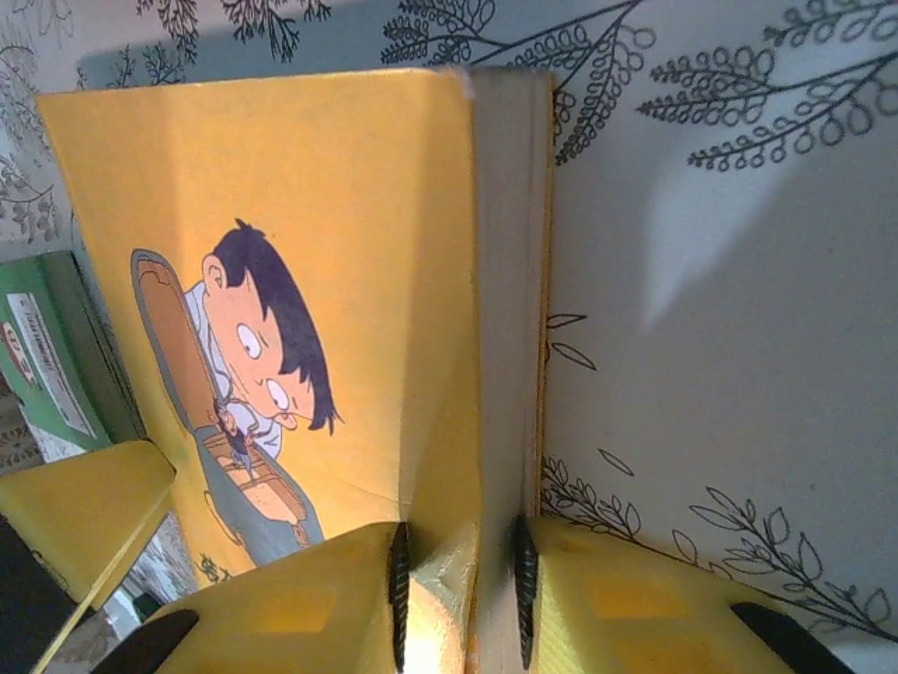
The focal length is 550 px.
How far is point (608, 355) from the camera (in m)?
0.074
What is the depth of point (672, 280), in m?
0.065
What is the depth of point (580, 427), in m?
0.082
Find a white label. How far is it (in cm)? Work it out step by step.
Location: (23, 305)
Edge pixels: (17, 294), (79, 432)
Size in the image = sqrt((79 - 17)^2 + (432 - 294)^2) = 151 px
True size ≈ 6.4 cm
Distance = focal length * true size / size in the image = 550 * 6.4 / 151 = 23.3 cm
